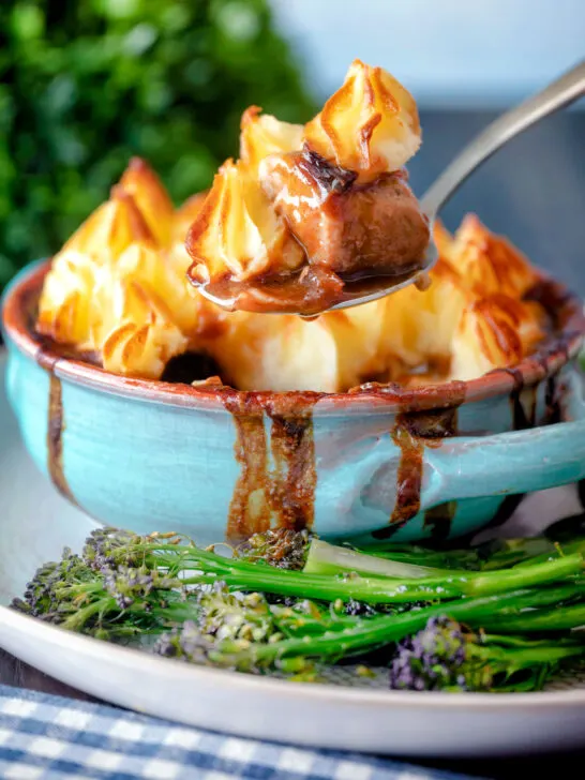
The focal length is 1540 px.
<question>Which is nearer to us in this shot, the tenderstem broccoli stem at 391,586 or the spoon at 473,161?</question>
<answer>The tenderstem broccoli stem</answer>
